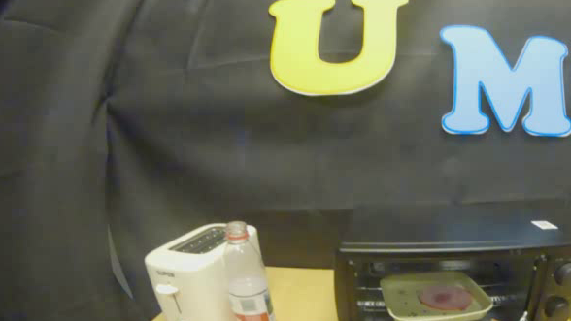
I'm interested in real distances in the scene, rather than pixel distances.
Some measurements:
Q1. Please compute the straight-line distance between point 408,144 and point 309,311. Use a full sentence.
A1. The distance from point 408,144 to point 309,311 is 46.3cm.

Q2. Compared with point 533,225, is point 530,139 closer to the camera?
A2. no

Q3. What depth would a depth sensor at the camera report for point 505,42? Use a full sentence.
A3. Relative to the camera, point 505,42 sits at a depth of 59.5cm.

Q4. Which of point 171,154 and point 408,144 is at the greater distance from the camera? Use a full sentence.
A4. For point 171,154 versus point 408,144, the deeper object is point 171,154.

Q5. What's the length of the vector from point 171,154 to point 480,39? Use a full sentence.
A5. As the crow flies, point 171,154 to point 480,39 is 86.1cm.

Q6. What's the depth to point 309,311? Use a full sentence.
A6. In camera coordinates, point 309,311 has a depth of 53.5cm.

